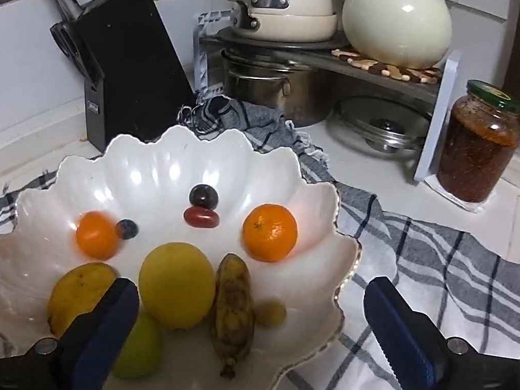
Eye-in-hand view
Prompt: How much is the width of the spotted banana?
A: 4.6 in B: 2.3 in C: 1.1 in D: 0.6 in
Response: C

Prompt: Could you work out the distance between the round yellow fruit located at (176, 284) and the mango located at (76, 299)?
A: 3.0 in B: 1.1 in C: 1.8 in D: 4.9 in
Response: A

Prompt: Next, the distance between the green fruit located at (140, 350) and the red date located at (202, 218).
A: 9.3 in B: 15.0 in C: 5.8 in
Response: C

